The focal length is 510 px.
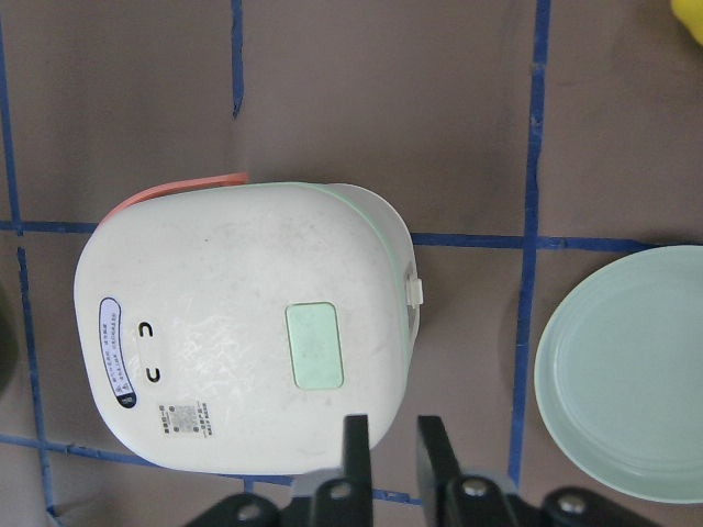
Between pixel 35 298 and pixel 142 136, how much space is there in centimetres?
20.8

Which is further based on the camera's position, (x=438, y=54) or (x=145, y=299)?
(x=438, y=54)

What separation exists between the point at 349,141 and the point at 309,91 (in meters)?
0.05

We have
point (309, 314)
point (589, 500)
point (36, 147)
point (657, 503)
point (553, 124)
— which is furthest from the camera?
point (36, 147)

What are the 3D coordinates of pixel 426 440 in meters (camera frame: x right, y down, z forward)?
(0.020, 0.049, 0.141)

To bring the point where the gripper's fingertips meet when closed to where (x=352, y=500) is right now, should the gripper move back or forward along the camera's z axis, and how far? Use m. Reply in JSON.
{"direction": "back", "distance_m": 0.049}

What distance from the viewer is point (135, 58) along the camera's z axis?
0.45 metres

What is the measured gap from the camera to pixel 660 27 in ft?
1.18

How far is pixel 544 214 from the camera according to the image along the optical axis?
39.8 cm

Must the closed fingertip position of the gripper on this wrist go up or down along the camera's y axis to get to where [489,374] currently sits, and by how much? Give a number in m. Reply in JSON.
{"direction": "down", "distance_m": 0.036}

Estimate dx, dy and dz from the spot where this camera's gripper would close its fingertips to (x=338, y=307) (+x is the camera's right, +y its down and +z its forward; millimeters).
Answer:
(-19, -36, 93)

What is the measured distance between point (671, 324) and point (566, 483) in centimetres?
16.0

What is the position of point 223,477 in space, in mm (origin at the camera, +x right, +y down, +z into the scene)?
(-129, 212, 508)

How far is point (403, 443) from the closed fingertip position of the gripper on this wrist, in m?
0.32

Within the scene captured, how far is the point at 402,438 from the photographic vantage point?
1.496 feet

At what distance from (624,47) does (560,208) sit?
4.79 inches

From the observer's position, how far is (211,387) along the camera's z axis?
0.892ft

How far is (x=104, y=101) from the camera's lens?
46.4 centimetres

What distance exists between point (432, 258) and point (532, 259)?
0.08 m

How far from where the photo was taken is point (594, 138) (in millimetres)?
381

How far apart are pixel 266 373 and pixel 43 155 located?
0.37 m

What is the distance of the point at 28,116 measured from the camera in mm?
485

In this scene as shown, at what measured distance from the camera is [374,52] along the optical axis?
40.6 centimetres

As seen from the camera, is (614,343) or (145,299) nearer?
(145,299)

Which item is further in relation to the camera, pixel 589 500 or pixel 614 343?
pixel 614 343

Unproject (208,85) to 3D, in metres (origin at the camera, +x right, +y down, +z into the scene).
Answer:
(-0.126, -0.154, 0.441)

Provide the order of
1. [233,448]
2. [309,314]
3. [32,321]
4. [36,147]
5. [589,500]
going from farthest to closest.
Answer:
[32,321] > [36,147] > [233,448] > [309,314] > [589,500]
